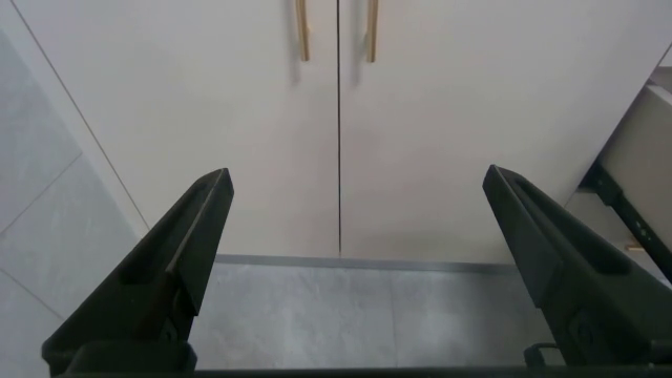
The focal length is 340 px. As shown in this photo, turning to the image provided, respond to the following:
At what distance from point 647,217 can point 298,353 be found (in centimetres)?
61.1

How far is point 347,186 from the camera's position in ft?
1.87

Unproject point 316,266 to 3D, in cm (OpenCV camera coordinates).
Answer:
(-4.0, 17.1, 81.9)

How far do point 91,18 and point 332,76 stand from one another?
0.972 feet

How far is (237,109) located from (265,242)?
300mm

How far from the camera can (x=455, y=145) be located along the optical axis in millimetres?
500

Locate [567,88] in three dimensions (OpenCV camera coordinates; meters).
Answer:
(0.299, -0.135, 0.428)

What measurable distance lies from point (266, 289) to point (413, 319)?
33.1cm

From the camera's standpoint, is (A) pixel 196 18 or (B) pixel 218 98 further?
(B) pixel 218 98

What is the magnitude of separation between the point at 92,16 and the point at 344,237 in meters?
0.50

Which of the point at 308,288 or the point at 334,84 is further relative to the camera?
the point at 308,288

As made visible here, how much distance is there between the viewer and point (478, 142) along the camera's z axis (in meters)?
0.49

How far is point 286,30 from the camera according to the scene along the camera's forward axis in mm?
400

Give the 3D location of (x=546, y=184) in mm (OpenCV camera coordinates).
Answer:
(343, -17, 543)

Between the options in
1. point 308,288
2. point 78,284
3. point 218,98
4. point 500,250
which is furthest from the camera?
point 308,288

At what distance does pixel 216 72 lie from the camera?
443 mm

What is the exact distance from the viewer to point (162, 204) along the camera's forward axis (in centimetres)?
62.2

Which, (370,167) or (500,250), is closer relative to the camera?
(370,167)

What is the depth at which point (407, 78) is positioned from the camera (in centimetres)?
43.2

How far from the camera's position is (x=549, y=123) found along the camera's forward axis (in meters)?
0.47

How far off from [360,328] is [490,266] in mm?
333

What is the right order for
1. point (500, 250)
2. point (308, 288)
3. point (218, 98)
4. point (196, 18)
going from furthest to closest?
point (308, 288) → point (500, 250) → point (218, 98) → point (196, 18)

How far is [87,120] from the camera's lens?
20.02 inches
